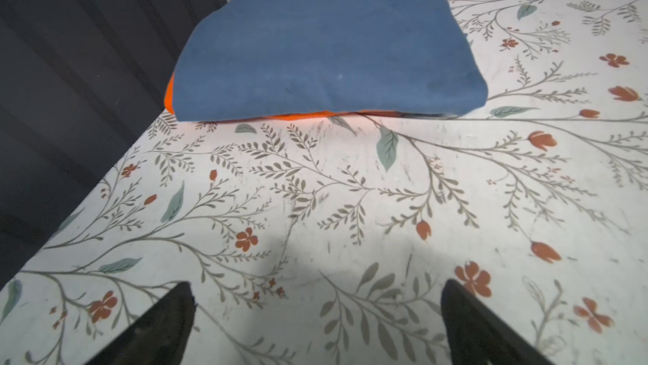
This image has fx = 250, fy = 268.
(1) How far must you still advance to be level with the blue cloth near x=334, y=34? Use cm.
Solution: Approximately 15.5 centimeters
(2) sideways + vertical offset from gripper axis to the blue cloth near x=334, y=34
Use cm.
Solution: Right 1.7 centimeters and up 7.6 centimeters
